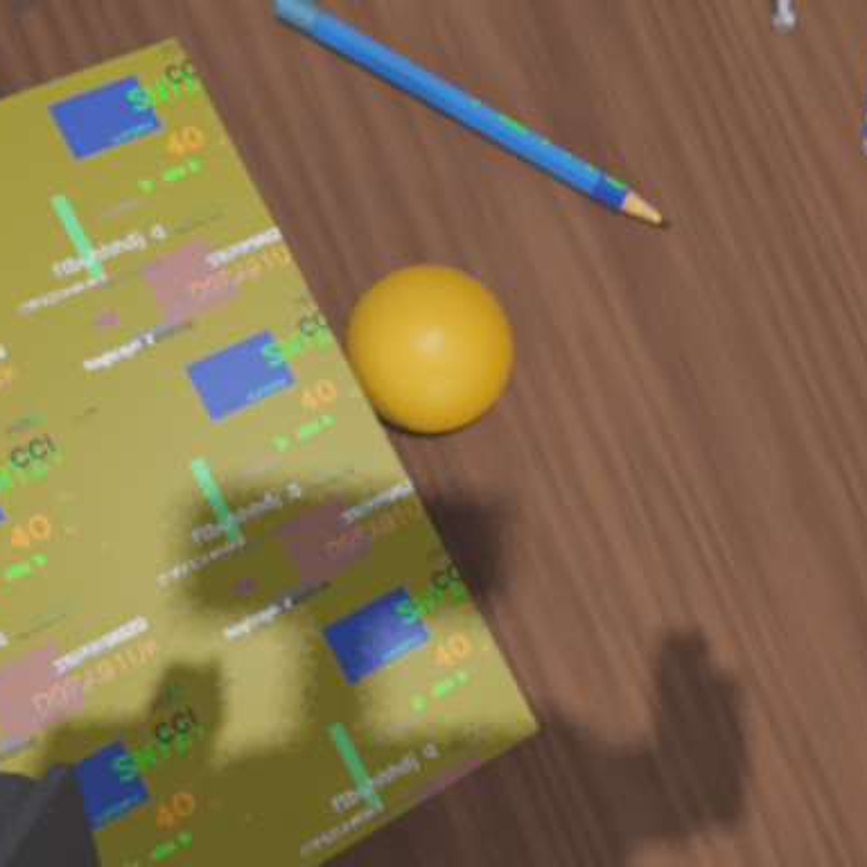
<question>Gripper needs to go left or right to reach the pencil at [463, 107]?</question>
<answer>Left.</answer>
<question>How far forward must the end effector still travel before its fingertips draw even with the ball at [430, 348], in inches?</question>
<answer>5.2 in.</answer>
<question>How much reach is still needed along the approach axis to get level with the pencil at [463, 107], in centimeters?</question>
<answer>20.3 cm.</answer>
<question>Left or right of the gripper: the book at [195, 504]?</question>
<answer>Left.</answer>
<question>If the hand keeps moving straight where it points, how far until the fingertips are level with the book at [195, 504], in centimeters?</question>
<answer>11.2 cm.</answer>
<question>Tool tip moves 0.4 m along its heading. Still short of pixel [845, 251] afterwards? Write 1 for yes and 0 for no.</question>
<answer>0</answer>
